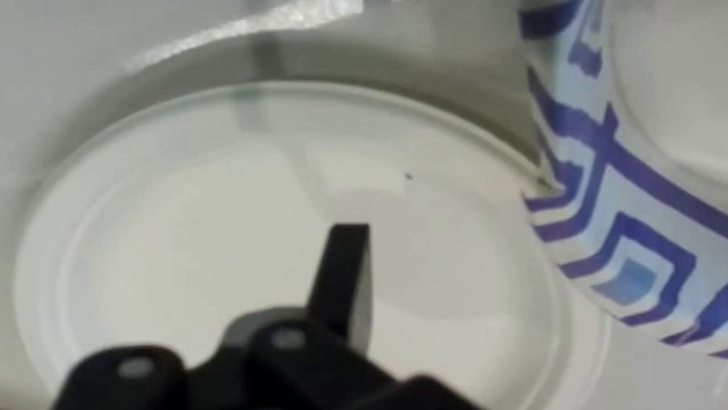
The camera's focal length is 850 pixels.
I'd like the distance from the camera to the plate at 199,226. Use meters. 0.211
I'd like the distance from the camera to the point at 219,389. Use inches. 4.6
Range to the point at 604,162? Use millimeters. 176
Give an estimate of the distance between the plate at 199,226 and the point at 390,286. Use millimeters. 50
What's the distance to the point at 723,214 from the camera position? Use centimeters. 19.6
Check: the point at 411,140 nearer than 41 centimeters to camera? yes
